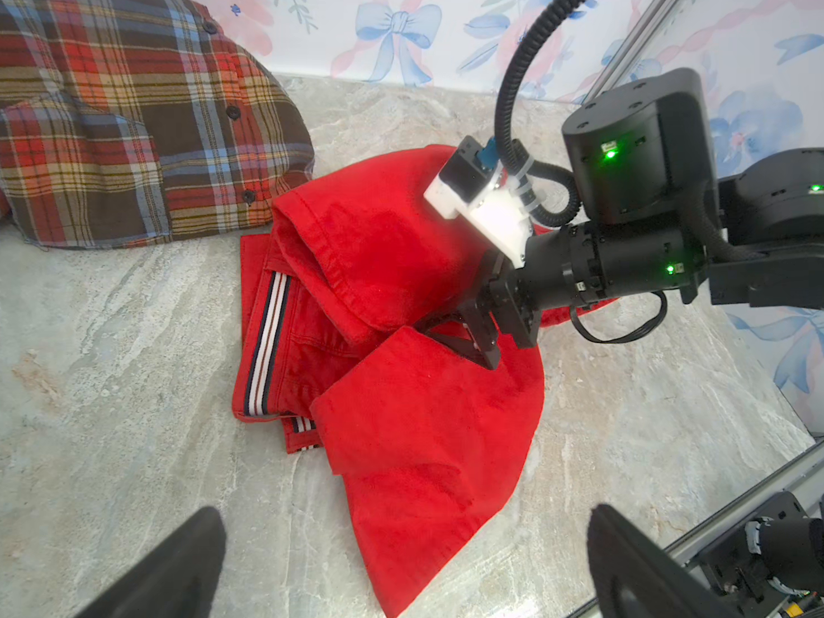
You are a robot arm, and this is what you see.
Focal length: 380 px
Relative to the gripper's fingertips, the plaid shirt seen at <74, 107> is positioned 27.0 centimetres left, 8.7 centimetres up and 28.9 centimetres forward.
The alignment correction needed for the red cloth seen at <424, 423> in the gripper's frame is 1.6 centimetres right and 12.0 centimetres down.
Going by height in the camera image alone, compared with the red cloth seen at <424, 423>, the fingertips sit lower.
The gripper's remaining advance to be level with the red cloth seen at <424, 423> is 16.3 centimetres.
